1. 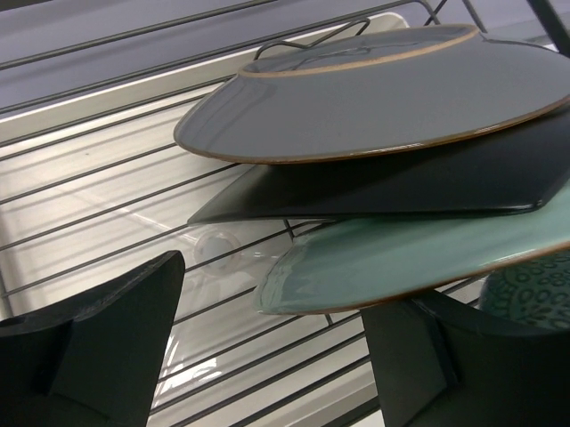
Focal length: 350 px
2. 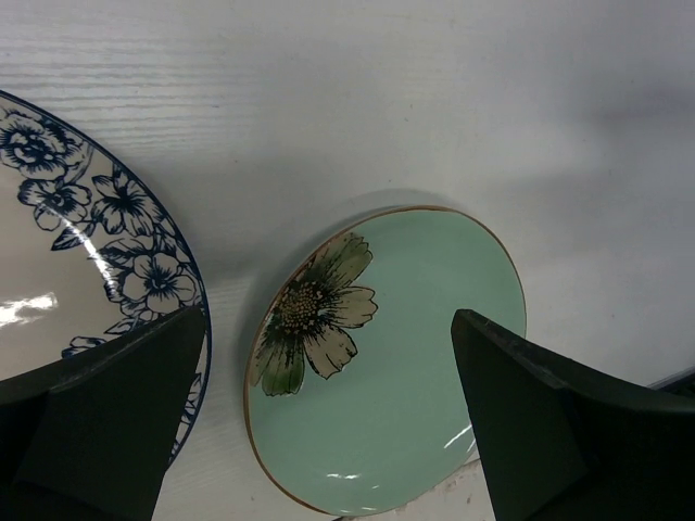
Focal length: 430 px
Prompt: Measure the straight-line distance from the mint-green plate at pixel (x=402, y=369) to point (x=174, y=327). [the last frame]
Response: 18.4 cm

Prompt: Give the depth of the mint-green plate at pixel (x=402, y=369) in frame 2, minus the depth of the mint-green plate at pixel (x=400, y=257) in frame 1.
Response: 18.3 cm

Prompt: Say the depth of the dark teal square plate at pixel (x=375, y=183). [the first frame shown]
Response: 11.0 cm

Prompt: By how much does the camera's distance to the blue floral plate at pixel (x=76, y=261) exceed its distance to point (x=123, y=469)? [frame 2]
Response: 8.6 cm

